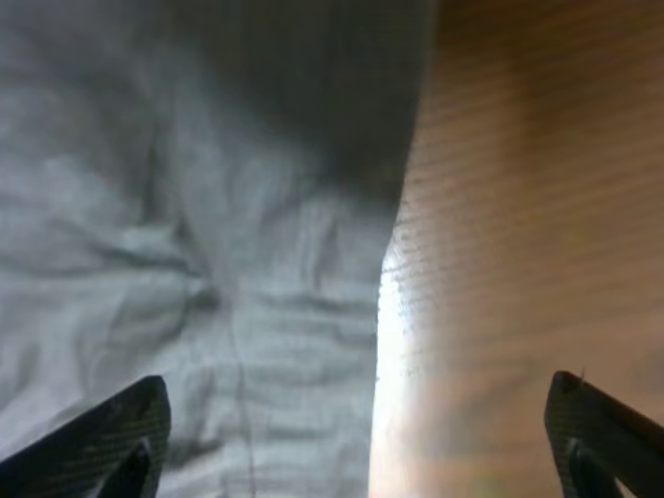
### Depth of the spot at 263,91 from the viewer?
Approximately 0.114 metres.

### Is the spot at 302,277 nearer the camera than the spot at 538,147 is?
No.

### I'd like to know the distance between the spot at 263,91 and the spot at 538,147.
Approximately 0.076 metres.

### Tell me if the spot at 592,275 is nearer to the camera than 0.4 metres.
Yes.

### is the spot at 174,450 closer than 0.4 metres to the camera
Yes.

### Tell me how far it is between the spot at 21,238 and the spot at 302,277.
Approximately 0.082 metres.

